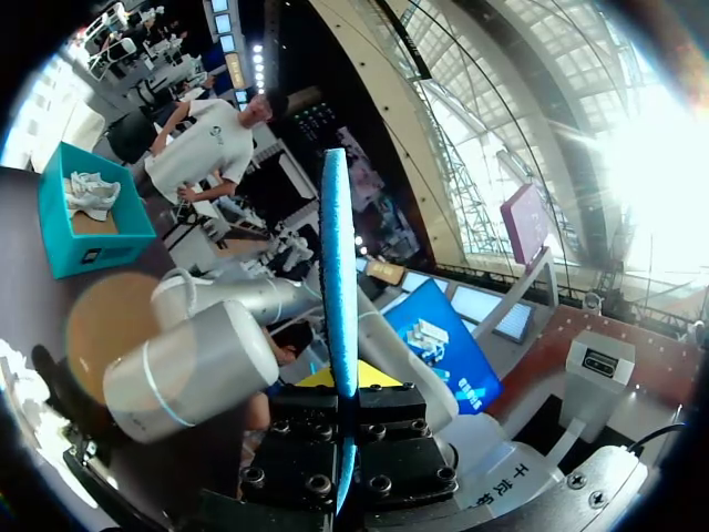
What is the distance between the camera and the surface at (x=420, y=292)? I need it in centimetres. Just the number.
142.0
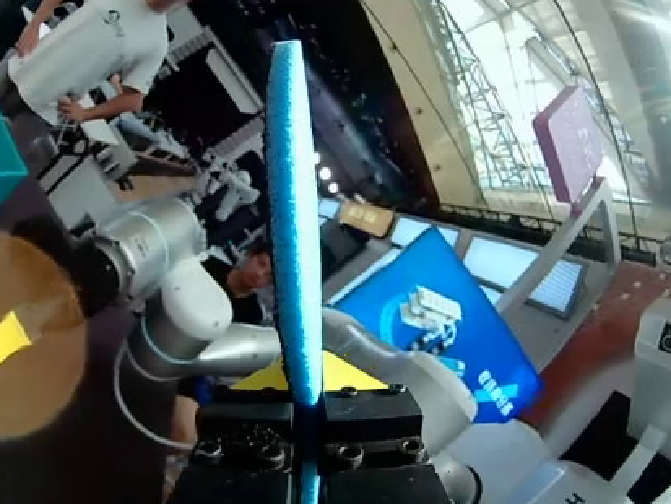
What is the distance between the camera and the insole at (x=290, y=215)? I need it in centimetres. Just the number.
6.5
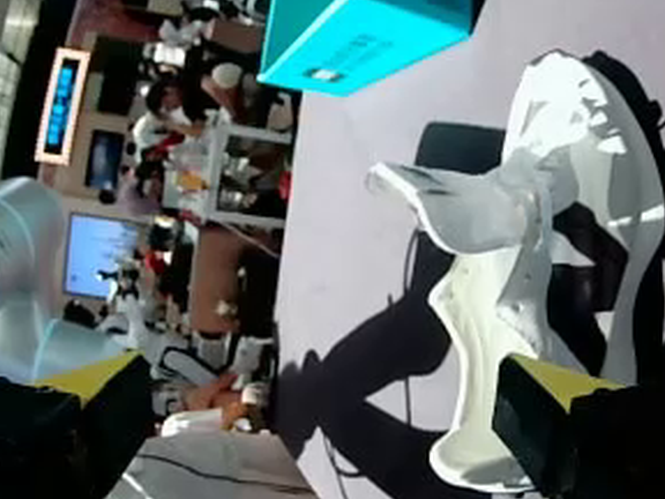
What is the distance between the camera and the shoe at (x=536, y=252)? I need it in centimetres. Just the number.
24.8
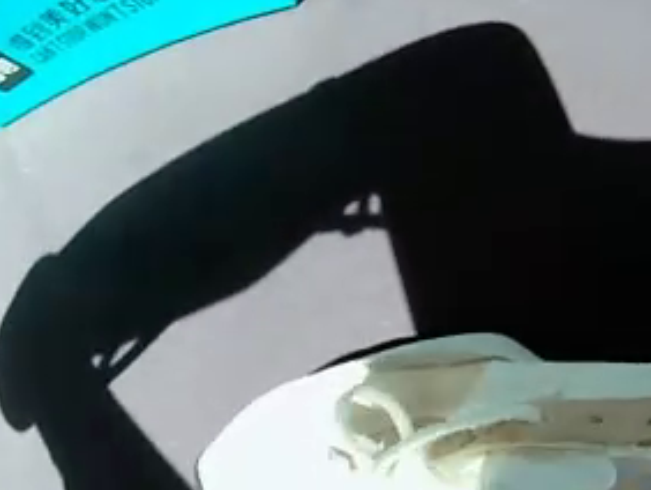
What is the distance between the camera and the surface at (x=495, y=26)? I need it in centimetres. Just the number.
24.2
